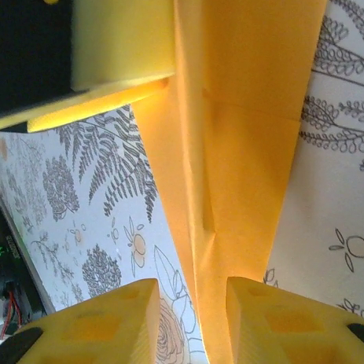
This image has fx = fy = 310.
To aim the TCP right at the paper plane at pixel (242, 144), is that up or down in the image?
up
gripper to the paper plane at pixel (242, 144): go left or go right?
right
